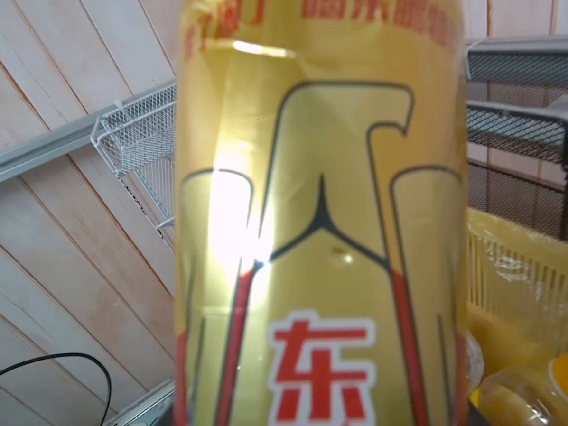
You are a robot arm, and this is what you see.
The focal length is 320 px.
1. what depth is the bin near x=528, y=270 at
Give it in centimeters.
21.2 centimeters
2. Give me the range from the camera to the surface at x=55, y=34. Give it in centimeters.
44.4 centimeters
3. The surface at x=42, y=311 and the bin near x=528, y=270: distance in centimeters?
66.1 centimeters
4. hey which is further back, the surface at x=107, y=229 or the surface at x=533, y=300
the surface at x=107, y=229
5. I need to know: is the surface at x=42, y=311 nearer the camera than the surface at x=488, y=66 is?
no
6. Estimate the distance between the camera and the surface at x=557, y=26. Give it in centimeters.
26.2 centimeters
